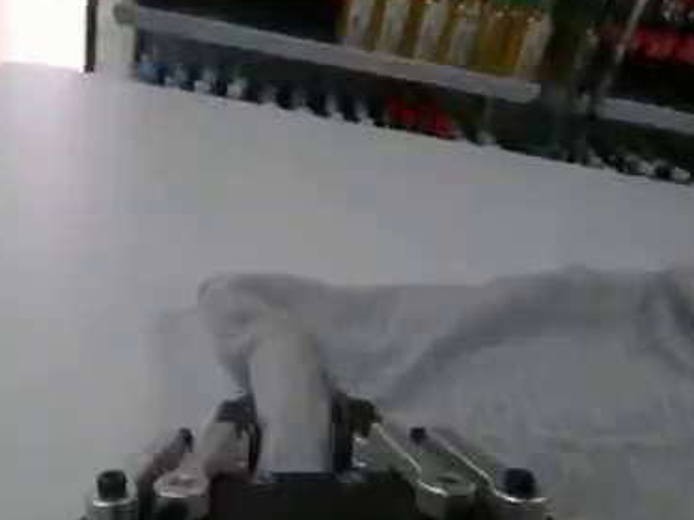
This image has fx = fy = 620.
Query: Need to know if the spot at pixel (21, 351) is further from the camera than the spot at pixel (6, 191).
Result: no
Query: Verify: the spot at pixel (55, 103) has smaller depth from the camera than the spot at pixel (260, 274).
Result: no
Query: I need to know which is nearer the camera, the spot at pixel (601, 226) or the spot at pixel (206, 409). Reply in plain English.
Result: The closer one is the spot at pixel (206, 409).
